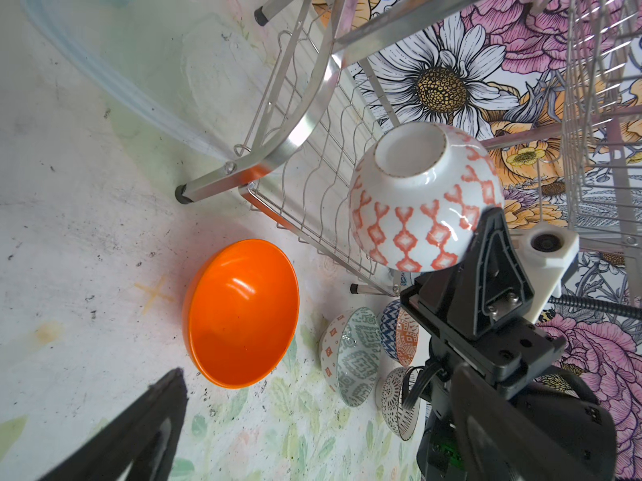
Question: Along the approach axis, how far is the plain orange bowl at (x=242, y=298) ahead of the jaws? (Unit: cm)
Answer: That'd be 15.4 cm.

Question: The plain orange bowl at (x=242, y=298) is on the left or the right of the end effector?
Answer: I'd say left.

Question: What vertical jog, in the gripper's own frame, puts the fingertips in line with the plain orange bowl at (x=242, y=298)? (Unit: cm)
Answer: Move 8.9 cm down.

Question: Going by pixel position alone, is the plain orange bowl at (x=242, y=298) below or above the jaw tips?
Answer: The plain orange bowl at (x=242, y=298) appears above the jaw tips in the camera image.

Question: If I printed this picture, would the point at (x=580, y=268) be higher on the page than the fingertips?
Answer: Yes.

